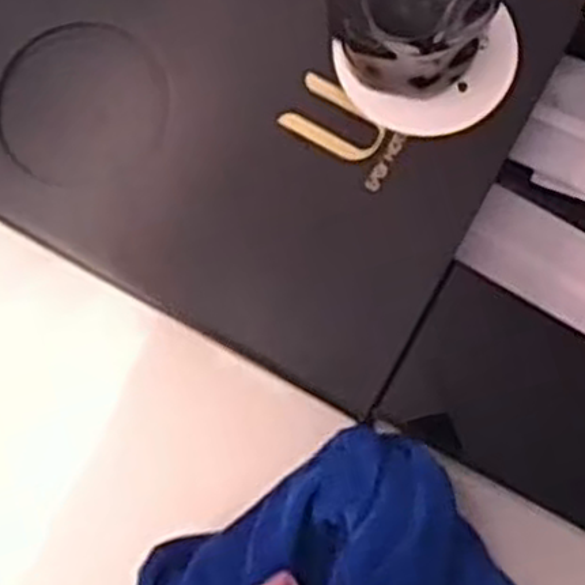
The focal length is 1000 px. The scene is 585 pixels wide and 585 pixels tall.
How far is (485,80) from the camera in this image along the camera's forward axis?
1.485ft

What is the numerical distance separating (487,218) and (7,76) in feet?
0.784

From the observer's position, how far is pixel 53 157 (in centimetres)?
46.7

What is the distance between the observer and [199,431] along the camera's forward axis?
2.645 feet

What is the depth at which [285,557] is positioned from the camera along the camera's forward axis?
444 millimetres

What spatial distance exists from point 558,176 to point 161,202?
0.632ft

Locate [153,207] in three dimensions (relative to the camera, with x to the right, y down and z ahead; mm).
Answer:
(-62, -39, 457)

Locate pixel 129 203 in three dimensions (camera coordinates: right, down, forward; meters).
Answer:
(-0.073, -0.041, 0.459)

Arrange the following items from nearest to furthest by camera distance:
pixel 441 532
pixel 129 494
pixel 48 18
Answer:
pixel 441 532 → pixel 48 18 → pixel 129 494

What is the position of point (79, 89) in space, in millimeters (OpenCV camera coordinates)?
(-98, -94, 469)

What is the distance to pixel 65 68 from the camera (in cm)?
47.0

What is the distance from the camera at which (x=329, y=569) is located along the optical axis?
0.431 meters

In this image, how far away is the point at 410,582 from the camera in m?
0.413

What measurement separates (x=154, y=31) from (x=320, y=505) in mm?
228

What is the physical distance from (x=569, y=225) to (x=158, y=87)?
21.1 cm

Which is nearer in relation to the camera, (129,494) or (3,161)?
(3,161)

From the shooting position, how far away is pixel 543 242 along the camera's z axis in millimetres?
493

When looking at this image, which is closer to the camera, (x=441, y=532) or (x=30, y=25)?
(x=441, y=532)

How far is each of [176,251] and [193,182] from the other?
0.032 m

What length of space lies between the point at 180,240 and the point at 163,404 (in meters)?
0.348

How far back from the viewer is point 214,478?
815mm

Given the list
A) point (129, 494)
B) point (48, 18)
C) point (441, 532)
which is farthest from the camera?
point (129, 494)
